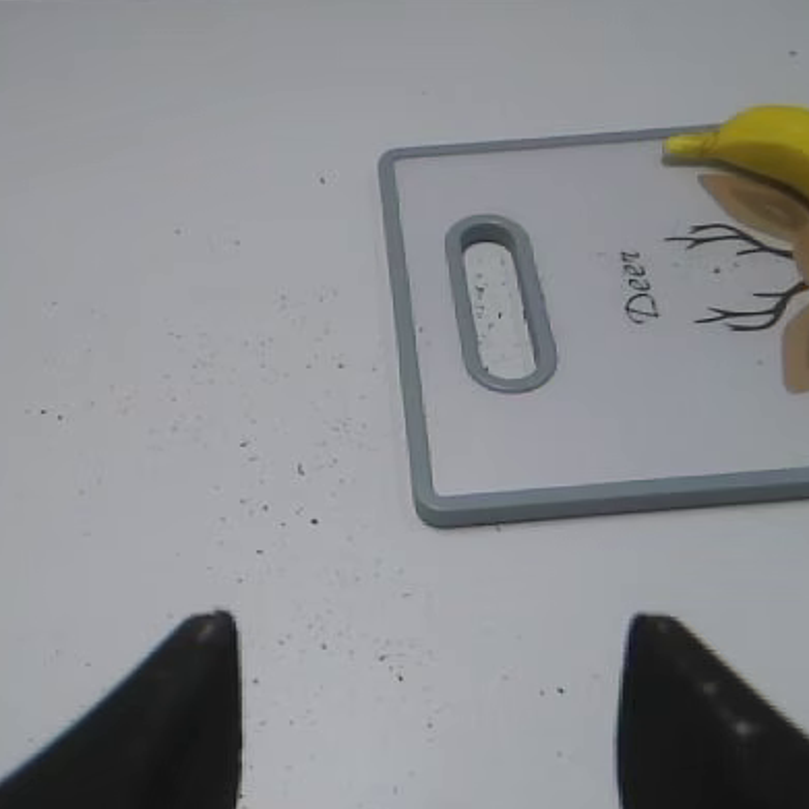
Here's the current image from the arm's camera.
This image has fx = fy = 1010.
is the board at x=572, y=497 on the gripper's right side
Yes or no?
Yes
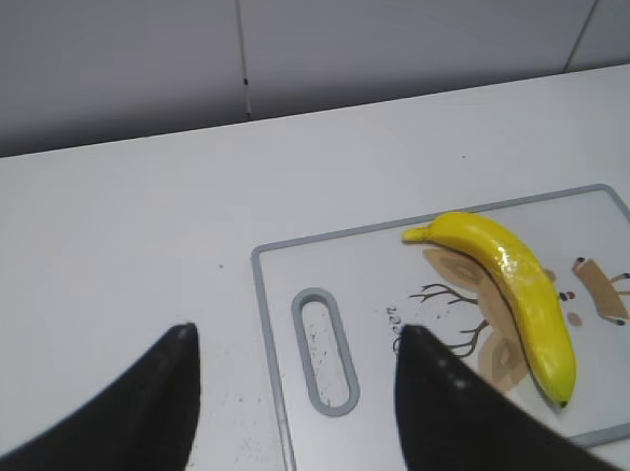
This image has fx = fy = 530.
is the banana at x=517, y=294 on the gripper's right side
Yes or no?
Yes
